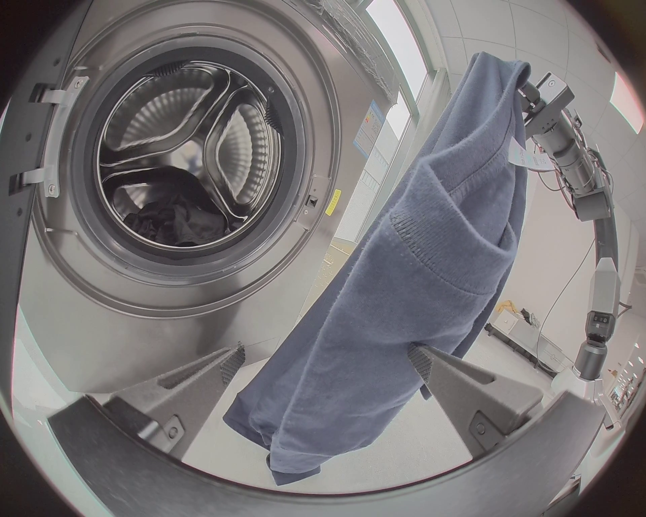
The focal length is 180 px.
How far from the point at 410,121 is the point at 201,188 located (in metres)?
2.385

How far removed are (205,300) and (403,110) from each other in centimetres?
240.5

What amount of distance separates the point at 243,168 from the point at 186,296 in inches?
15.89

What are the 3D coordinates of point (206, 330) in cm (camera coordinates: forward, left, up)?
(26.9, 21.3, -13.3)

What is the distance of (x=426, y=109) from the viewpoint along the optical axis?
1.492 metres

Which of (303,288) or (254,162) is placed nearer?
(303,288)

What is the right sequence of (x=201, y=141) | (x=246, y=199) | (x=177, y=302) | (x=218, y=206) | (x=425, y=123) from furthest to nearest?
1. (x=425, y=123)
2. (x=246, y=199)
3. (x=218, y=206)
4. (x=201, y=141)
5. (x=177, y=302)

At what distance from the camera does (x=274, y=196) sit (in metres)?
0.299

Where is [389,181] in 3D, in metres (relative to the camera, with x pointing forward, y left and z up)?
(1.823, -0.753, 0.870)

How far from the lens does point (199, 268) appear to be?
22.3 cm

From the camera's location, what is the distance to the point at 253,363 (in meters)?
0.421

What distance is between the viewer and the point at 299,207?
0.985 ft

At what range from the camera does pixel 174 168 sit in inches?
12.36

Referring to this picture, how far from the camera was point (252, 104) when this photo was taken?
37.3cm

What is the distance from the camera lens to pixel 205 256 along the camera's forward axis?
0.259 meters

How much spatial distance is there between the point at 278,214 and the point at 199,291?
0.586 ft

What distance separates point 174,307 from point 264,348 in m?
0.275

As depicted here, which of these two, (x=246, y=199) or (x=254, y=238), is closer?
(x=254, y=238)

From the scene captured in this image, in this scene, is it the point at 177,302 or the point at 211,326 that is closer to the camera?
the point at 177,302

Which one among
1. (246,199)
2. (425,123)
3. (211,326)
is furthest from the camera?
(425,123)

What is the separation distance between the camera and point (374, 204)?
1.943 meters

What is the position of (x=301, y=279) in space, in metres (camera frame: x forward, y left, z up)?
(0.391, 0.050, -0.050)

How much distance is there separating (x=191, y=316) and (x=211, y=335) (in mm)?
70
